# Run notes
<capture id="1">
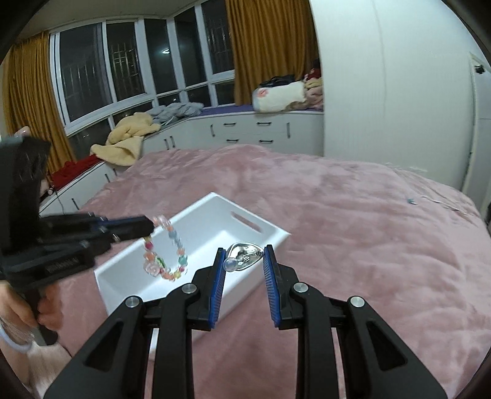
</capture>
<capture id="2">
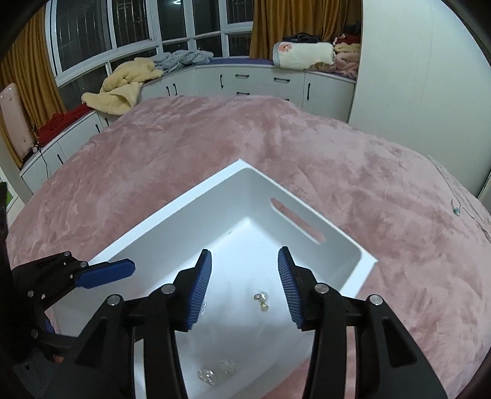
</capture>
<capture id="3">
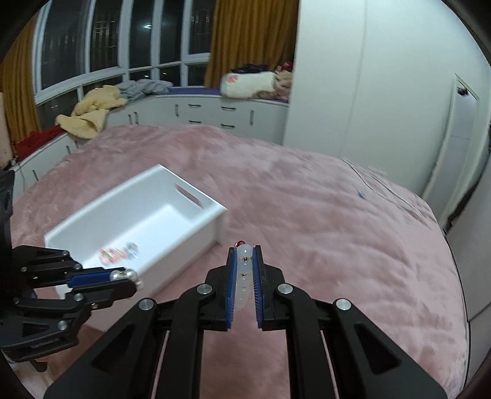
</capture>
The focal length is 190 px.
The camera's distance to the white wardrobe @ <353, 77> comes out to 78 cm.
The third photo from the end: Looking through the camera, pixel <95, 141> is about 147 cm away.
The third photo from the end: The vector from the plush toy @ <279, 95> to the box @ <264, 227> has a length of 135 cm.
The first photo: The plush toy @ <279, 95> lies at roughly 130 cm from the camera.
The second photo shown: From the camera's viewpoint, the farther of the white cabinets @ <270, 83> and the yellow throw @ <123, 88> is the white cabinets.
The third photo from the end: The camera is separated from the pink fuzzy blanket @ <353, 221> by 40 cm.
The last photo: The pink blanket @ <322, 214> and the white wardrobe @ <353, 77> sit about 95 cm from each other.
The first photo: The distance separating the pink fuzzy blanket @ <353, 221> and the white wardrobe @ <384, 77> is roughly 96 cm.
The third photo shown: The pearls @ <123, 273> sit 12 cm from the camera.
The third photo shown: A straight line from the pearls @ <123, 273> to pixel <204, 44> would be 251 cm long.
